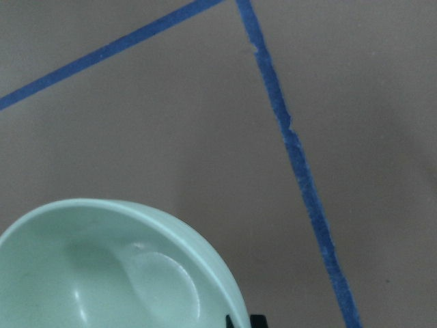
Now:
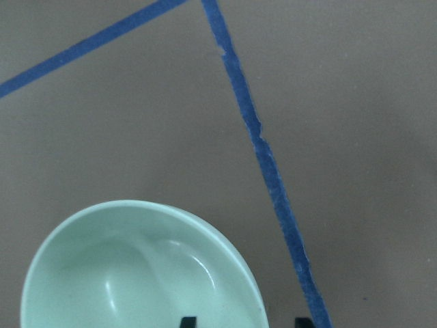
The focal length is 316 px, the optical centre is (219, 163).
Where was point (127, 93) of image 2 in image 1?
[163, 87]
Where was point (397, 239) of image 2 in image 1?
[418, 225]
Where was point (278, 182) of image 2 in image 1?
[306, 171]
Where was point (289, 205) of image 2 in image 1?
[316, 193]
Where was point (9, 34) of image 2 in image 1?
[51, 30]
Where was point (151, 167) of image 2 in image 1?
[185, 156]
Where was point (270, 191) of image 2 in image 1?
[298, 180]
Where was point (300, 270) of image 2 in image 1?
[325, 253]
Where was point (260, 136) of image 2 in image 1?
[289, 128]
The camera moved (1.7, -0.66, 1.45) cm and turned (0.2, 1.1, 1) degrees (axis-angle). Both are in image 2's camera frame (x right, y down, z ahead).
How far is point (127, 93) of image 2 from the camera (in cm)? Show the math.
Match in image 1: (163, 87)
Lens distortion: small
With the camera's turn undone = (163, 87) rotated by (-0.2, -1.1, -1) degrees = (155, 89)
Parallax in x = 155 - 127 = 28 px
Pixels from centre = 155 - 219 = -64 px
Depth = (focal length * move right - pixels from centre * move ahead) / parallax = (316 * 1.7 - (-64) * 1.45) / 28 = (537.2 - (-92.8)) / 28 = 630 / 28 = 22.5 cm
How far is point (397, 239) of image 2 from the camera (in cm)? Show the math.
Match in image 1: (418, 225)
Lens distortion: small
With the camera's turn undone = (418, 225) rotated by (-0.2, -1.1, -1) degrees = (411, 222)
Parallax in y = 222 - 239 = -17 px
Pixels from centre = 222 - 163 = 59 px
Depth = (focal length * move down - pixels from centre * move ahead) / parallax = (316 * (-0.66) - 59 * 1.45) / (-17) = (-208.56 - 85.55) / (-17) = -294.11 / (-17) = 17.3 cm
